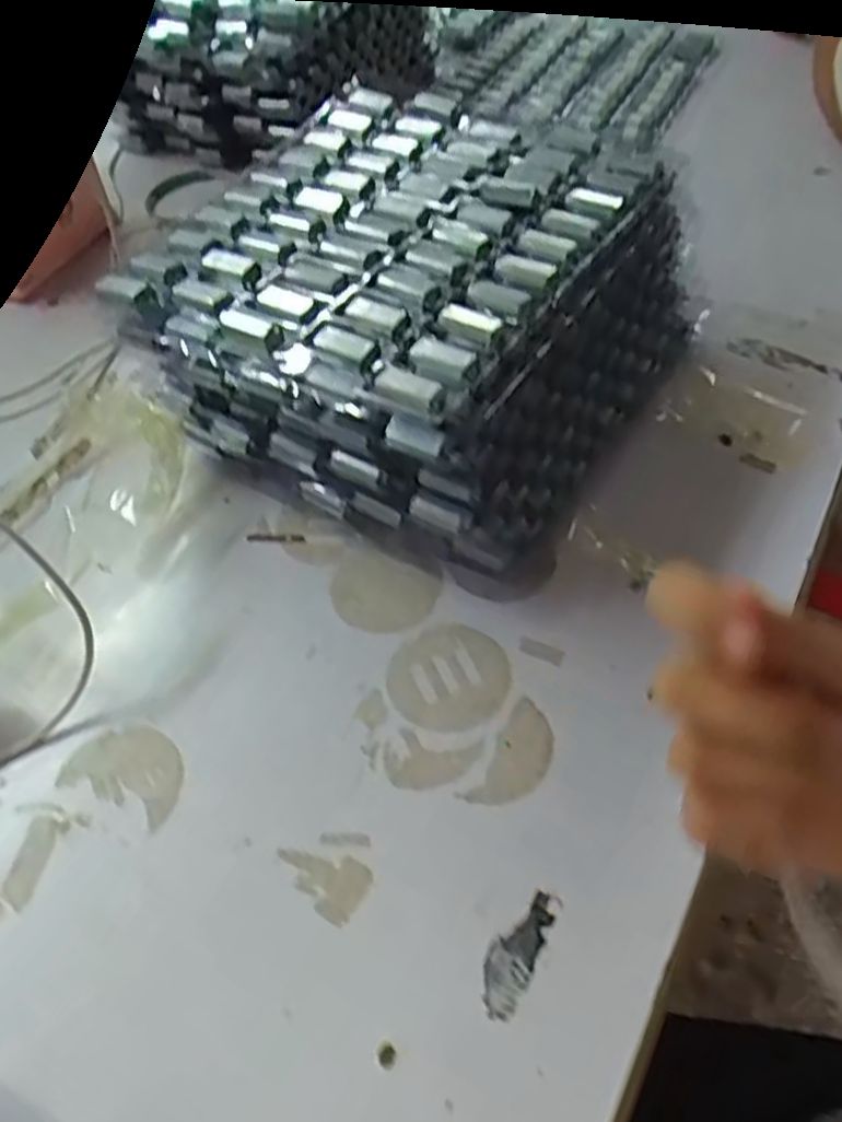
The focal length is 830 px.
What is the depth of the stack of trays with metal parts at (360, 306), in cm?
46.3
